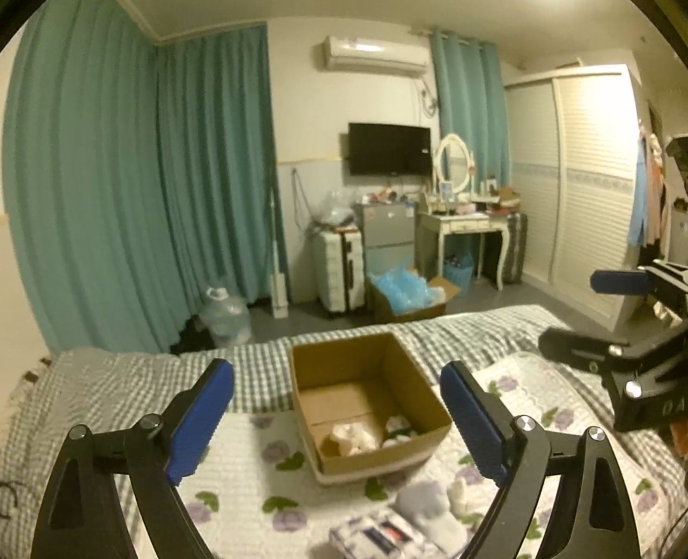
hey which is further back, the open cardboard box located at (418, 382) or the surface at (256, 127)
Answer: The surface at (256, 127).
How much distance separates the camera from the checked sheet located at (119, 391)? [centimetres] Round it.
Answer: About 44cm.
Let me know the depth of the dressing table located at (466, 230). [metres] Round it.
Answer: About 2.01m.
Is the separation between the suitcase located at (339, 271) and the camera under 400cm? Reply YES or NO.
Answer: YES.
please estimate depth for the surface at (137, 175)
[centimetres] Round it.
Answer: About 134cm.
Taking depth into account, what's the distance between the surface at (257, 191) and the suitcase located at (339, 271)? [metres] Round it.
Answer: About 0.90m.
